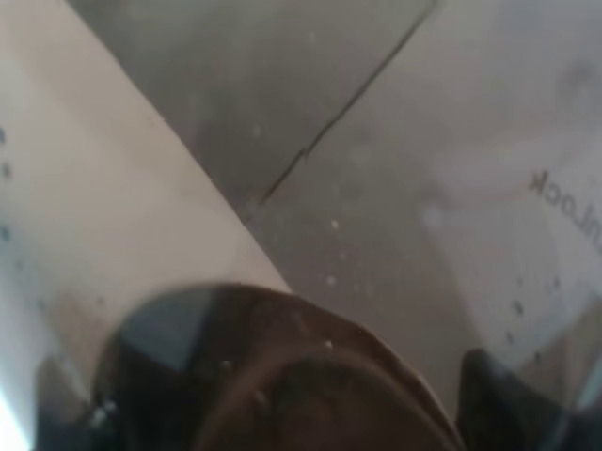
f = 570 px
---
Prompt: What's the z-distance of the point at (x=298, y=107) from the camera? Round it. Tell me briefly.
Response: About 44 centimetres.

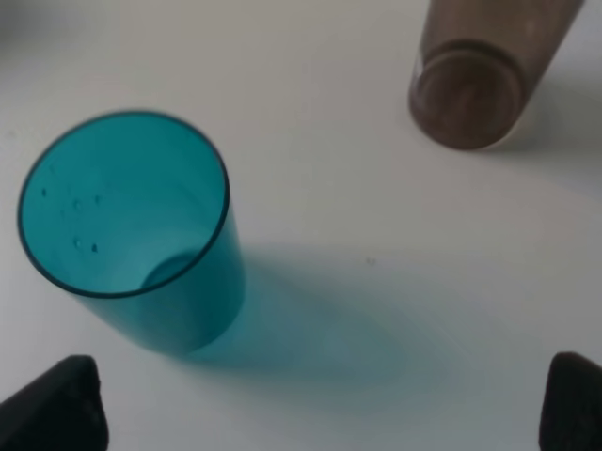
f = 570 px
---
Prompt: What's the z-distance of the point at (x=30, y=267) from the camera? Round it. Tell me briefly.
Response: Close to 29 centimetres.

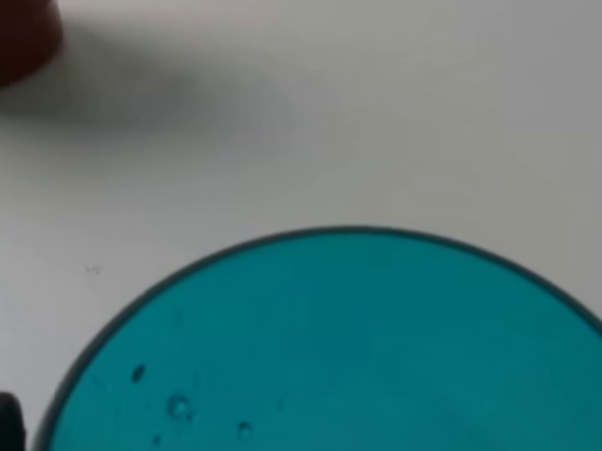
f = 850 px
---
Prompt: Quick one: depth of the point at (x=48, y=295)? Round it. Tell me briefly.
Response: 24 centimetres or so.

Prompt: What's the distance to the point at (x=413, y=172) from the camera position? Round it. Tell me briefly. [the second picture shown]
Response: About 31 centimetres.

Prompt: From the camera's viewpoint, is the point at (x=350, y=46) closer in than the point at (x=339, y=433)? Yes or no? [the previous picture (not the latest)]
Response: No

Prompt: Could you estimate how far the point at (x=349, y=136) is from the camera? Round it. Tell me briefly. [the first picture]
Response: Roughly 44 centimetres from the viewpoint.

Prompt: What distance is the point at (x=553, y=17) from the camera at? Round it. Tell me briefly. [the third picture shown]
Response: About 34 centimetres from the camera.

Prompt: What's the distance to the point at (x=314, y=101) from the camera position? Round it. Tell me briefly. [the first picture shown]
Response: Maybe 44 centimetres.

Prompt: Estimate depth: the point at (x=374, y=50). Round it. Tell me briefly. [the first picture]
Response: 42 centimetres.

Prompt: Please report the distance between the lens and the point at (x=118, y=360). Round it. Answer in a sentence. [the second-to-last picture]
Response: The depth is 27 centimetres.

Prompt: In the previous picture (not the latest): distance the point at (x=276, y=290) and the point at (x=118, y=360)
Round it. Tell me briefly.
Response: Just about 8 centimetres.

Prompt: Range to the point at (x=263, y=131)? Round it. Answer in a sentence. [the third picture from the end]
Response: Its depth is about 46 centimetres.

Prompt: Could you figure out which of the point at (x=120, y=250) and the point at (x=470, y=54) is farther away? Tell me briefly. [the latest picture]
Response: Probably the point at (x=470, y=54).

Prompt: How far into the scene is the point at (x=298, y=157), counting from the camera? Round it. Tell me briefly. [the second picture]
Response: Looks like 31 centimetres.

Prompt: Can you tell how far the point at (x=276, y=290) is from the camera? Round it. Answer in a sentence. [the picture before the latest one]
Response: The depth is 28 centimetres.

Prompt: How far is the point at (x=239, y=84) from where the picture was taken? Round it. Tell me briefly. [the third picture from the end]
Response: Somewhere near 45 centimetres.

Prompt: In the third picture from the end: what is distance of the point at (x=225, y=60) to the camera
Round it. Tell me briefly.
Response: 44 centimetres from the camera.

